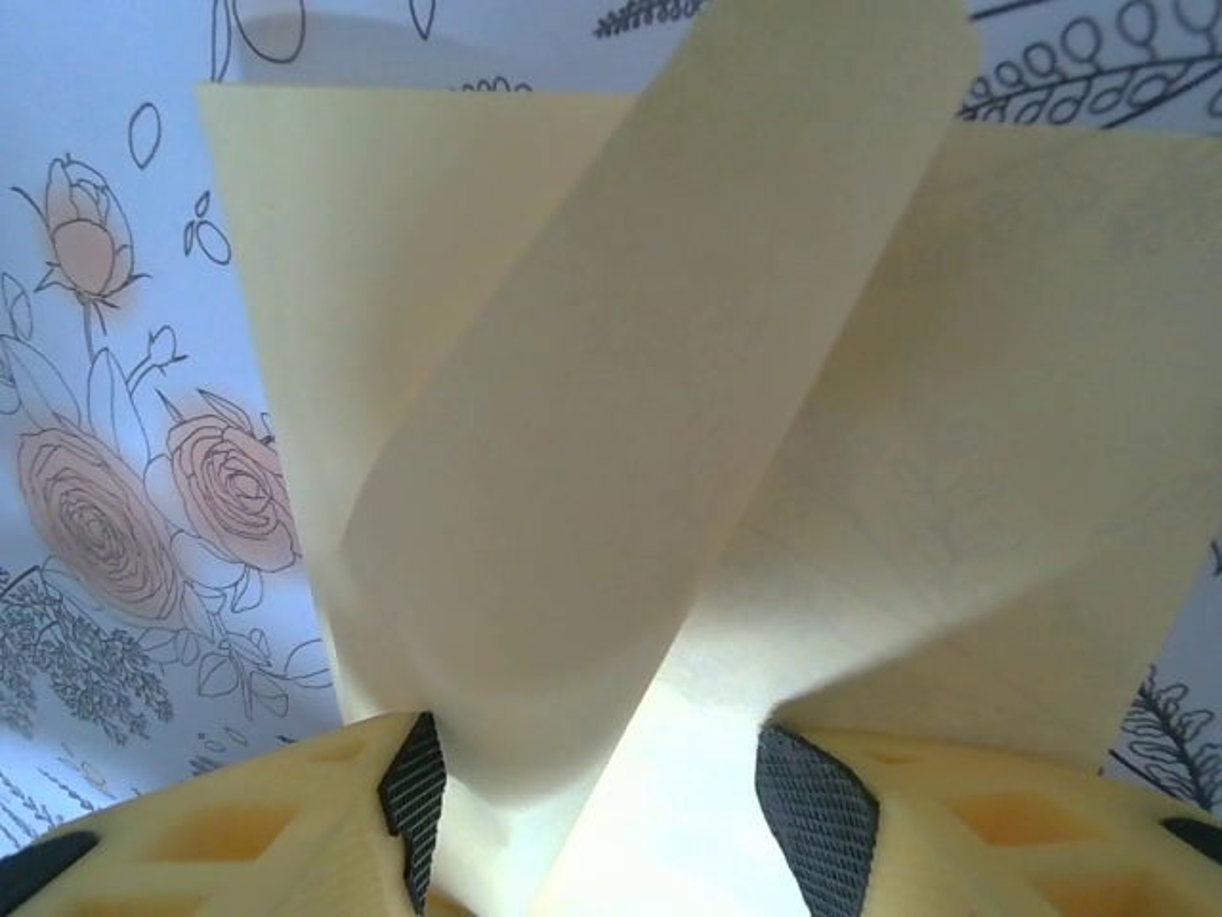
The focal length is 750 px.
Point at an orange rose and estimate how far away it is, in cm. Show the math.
Position in the image: (86, 501)
Endpoints: (32, 434), (180, 619)
Span in the image = sqrt((180 - 32)^2 + (619 - 434)^2) = 237 px
Actual span: about 4.0 cm
Distance = focal length * actual span / span in the image = 750 * 4.0 / 237 = 12.7 cm
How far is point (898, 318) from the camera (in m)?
0.063
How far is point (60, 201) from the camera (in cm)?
9.8
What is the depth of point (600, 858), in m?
0.113
